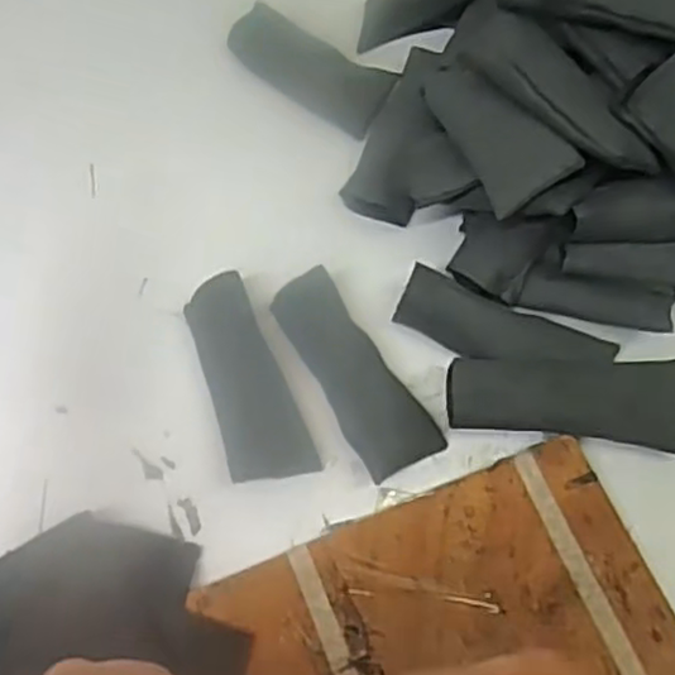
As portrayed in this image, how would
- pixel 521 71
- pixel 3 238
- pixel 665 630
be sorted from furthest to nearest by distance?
pixel 3 238 > pixel 521 71 > pixel 665 630

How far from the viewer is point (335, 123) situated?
483 millimetres

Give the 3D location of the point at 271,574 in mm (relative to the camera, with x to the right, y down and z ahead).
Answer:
(-29, 102, 367)

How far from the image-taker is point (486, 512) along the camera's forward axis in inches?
14.79

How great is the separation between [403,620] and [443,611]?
0.02m

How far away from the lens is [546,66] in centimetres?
38.8

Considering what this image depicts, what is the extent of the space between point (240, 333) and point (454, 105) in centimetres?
15.4

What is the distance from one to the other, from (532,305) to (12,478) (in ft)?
0.87

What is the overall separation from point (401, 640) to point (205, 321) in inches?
6.86

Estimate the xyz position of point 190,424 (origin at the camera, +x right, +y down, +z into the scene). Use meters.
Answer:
(-0.071, 0.042, 0.409)

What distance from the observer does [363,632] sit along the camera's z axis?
0.36 meters

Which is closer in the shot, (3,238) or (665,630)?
(665,630)

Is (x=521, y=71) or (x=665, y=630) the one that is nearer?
(x=665, y=630)

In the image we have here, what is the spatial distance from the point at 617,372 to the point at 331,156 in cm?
19.4

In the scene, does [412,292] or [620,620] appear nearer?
[620,620]

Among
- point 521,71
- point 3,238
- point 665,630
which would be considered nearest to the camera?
point 665,630

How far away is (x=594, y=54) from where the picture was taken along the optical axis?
1.293ft

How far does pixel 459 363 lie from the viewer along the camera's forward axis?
0.39m

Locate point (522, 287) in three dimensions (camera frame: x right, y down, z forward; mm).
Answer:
(90, -24, 419)

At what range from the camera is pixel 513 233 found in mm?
413

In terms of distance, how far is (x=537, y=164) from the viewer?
376mm

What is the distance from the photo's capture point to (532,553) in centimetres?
36.8

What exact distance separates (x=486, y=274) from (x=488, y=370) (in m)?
0.05
